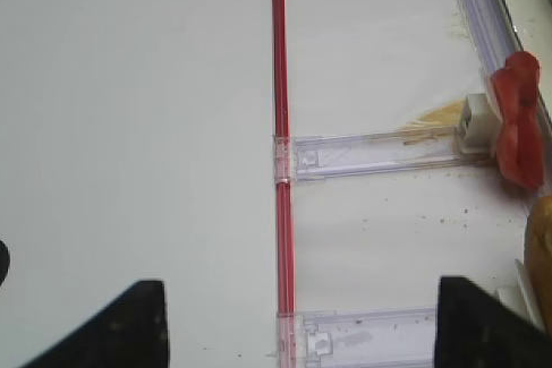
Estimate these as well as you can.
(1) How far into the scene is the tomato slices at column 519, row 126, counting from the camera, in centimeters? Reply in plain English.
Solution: That's 34.4 centimetres.
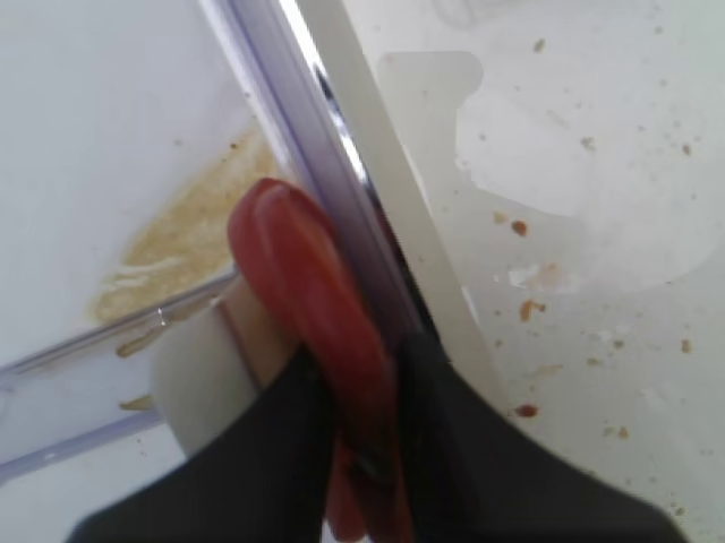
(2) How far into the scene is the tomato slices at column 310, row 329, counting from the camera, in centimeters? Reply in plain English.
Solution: That's 10.7 centimetres.
